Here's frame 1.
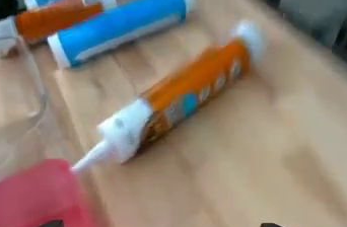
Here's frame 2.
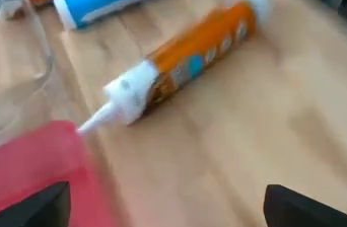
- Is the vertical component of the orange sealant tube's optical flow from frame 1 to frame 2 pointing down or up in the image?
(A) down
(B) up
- B
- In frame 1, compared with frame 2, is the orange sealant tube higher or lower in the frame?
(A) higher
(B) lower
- B
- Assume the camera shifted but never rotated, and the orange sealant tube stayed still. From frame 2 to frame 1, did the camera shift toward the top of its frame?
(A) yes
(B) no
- A
